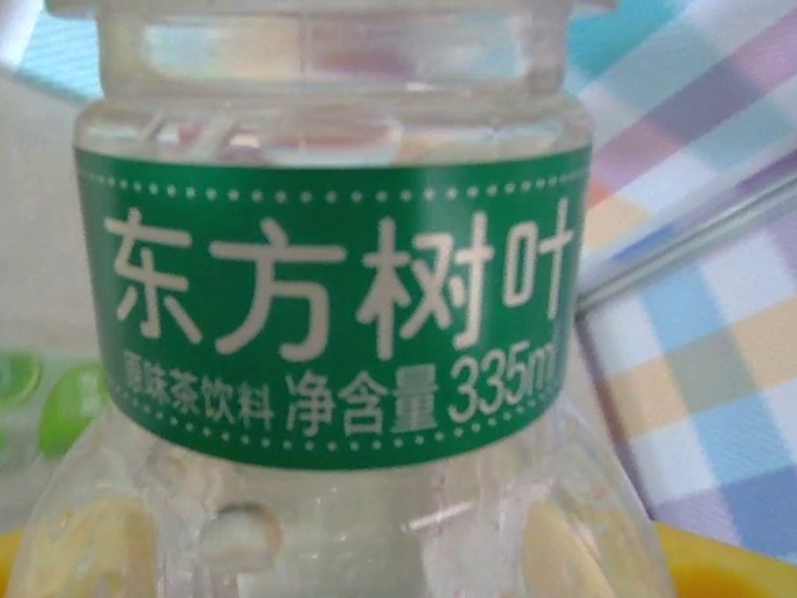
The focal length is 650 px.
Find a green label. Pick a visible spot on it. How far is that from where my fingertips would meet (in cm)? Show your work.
Where the fingertips would meet: pixel (344, 532), depth ≈ 9.3 cm
Green label: pixel (299, 317), depth ≈ 6.5 cm
Forward = object depth - fingertip depth = 6.5 - 9.3 = -2.8 cm
Right of the fingertips ≈ -0.5 cm
Down from the fingertips ≈ -3.2 cm
Straight-line distance = √(forward² + right² + down²) = √((-2.8)² + (-0.5)² + (-3.2)²) = 4.3 cm
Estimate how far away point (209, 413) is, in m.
0.069
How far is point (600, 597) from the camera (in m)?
0.069
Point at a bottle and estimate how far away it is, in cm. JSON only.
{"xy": [354, 285], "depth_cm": 6.5}
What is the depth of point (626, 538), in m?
0.076
